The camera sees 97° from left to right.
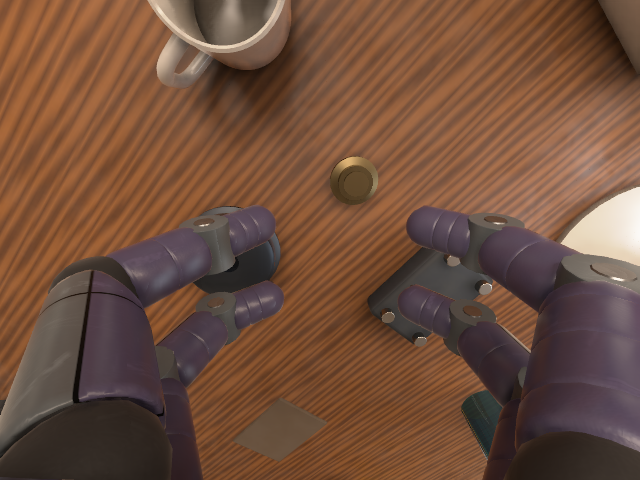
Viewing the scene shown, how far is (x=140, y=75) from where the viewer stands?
25.6 cm

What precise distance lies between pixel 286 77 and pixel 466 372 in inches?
18.65

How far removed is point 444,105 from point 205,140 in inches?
9.51

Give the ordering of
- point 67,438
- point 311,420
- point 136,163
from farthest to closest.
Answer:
point 311,420, point 136,163, point 67,438

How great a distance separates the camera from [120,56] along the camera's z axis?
249 millimetres

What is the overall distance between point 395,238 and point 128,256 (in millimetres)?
290

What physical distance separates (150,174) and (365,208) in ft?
0.759

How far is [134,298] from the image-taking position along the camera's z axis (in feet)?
0.244

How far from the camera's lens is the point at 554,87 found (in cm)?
28.0

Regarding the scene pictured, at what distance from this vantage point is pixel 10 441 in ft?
0.131

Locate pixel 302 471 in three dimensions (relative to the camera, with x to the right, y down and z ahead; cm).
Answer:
(-3.2, 42.3, 51.4)

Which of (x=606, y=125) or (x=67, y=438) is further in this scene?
(x=606, y=125)

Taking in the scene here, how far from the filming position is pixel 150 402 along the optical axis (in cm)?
4.9

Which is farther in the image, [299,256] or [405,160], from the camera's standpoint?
[299,256]

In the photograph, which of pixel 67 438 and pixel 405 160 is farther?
pixel 405 160

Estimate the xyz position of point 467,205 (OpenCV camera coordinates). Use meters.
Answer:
(0.171, -0.040, 0.325)

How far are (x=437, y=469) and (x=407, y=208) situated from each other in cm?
53.5

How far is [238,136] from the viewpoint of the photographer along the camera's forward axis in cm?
28.1

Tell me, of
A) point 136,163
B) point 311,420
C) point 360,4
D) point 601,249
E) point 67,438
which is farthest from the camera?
point 311,420

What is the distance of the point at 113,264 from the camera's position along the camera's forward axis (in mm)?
84

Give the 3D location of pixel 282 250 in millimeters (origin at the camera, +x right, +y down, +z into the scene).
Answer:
(-45, 12, 334)

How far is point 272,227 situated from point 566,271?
10.7 centimetres

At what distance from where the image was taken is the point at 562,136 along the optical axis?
0.300 meters
